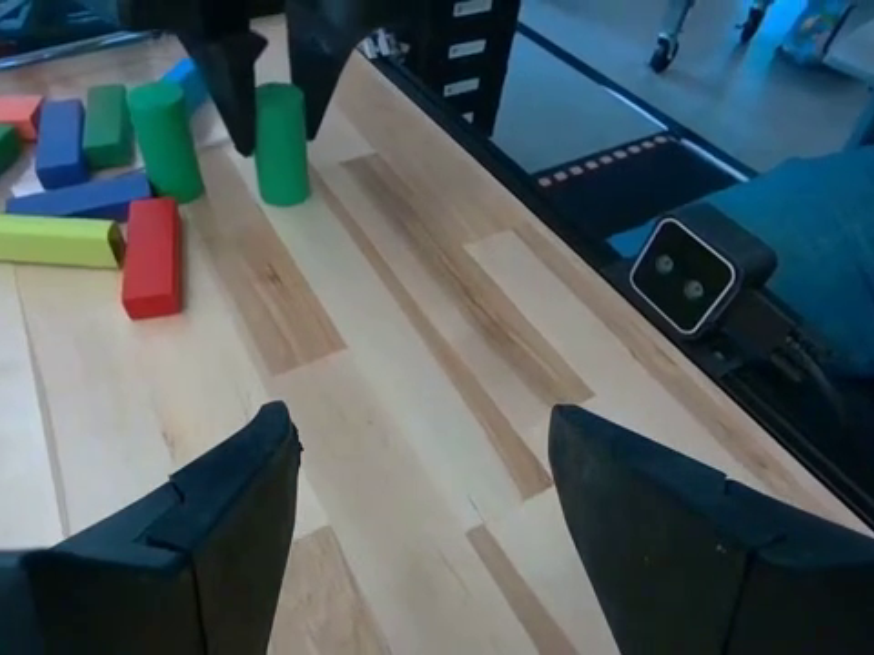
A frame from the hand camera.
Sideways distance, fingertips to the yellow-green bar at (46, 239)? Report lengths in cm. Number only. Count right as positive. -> -17.0
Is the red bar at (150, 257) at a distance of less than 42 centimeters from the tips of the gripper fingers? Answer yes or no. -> yes
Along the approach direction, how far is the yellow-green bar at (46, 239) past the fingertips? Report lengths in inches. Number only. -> 7.5
